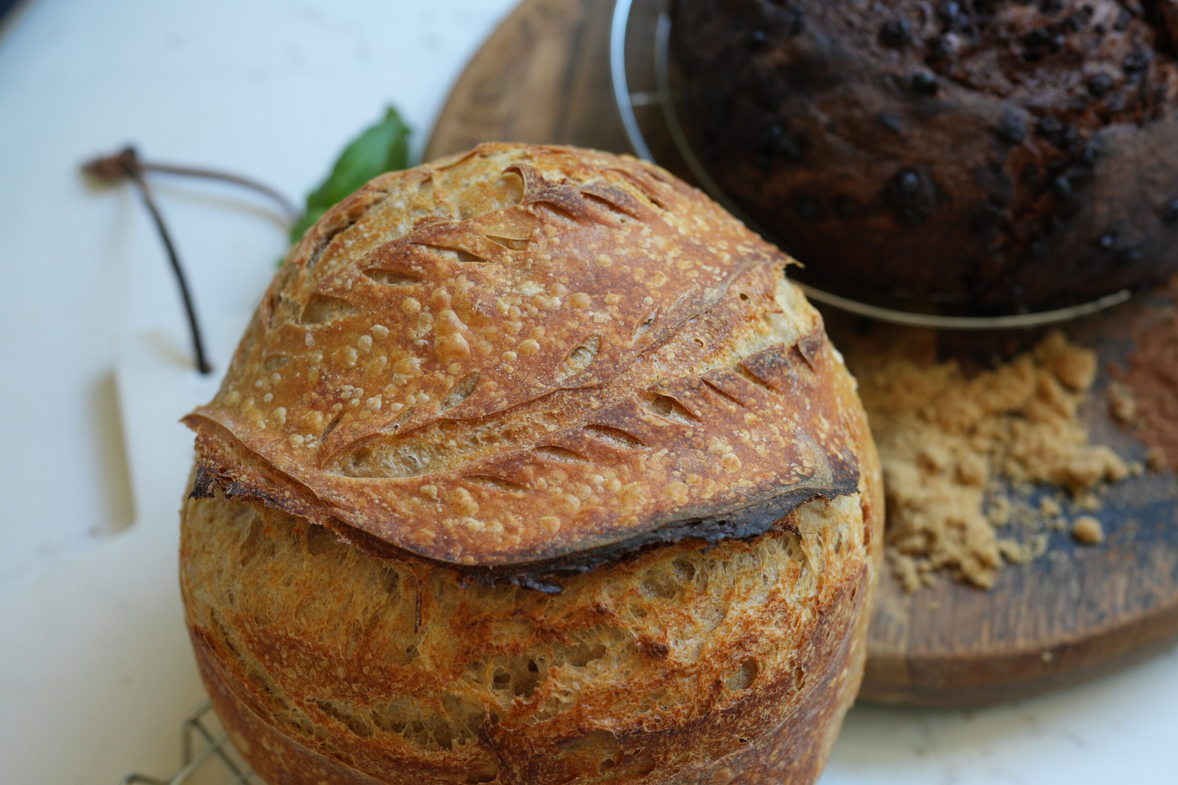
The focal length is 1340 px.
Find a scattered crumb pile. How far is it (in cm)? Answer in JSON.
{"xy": [980, 455], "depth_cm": 46.0}
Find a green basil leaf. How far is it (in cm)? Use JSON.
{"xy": [358, 167], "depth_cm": 49.0}
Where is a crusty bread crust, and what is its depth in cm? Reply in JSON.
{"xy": [529, 371], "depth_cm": 34.0}
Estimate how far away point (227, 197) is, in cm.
51.9
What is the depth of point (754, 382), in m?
0.352
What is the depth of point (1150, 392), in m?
0.470
